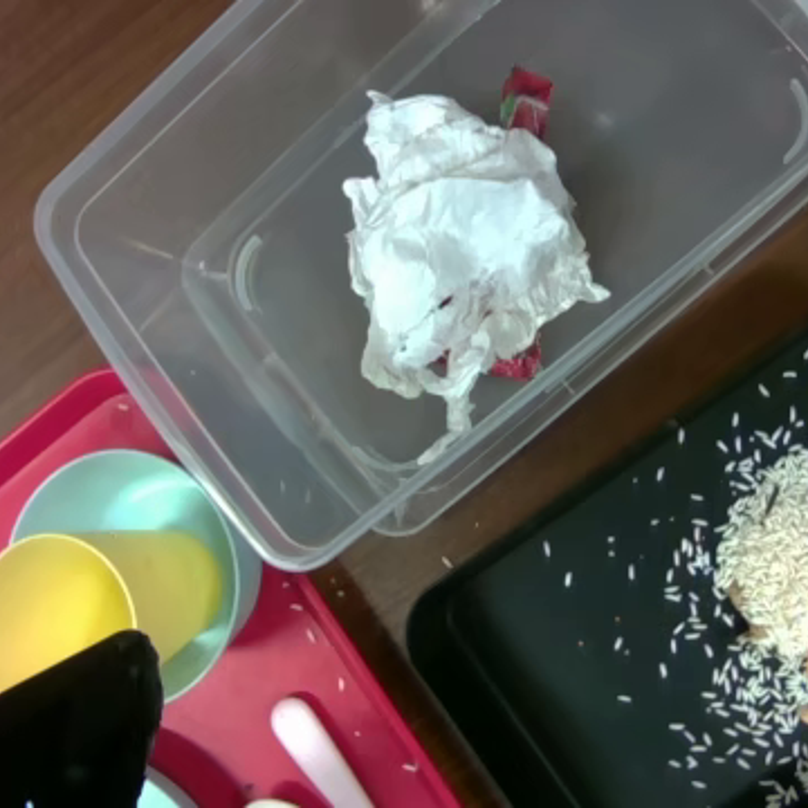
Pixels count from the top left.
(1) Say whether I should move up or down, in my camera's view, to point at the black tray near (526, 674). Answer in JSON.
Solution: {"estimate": "down"}
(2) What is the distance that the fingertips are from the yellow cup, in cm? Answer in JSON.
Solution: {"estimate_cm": 30.2}
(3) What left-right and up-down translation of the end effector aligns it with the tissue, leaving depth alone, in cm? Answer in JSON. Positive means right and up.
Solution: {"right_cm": -2.0, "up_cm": 0.5}
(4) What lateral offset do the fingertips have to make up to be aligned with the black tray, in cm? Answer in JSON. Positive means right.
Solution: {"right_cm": 0.8}
